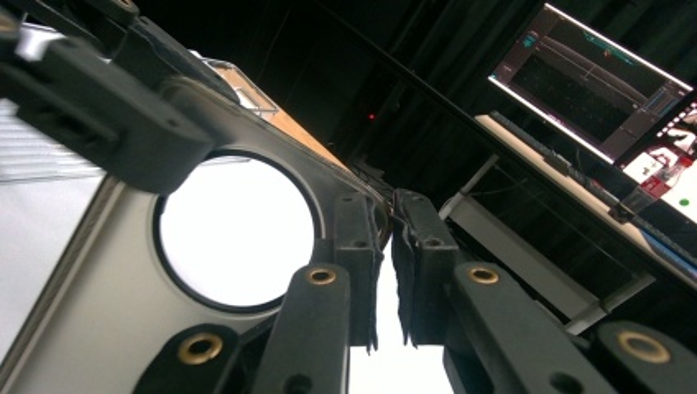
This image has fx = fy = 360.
**Question:** Can you tell me whether pixel (482, 155) or pixel (295, 107) is closer to the camera?
**Answer:** Pixel (295, 107).

**Question:** Please report the distance between the lens and the lit monitor at pixel (600, 82). Round it. Not visible? Then just say "unknown".
**Answer:** 1.4 m.

**Question:** pixel (641, 81) further from lens than pixel (428, 146)
**Answer:** No.

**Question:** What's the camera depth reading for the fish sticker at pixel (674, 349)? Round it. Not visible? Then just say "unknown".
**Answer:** unknown

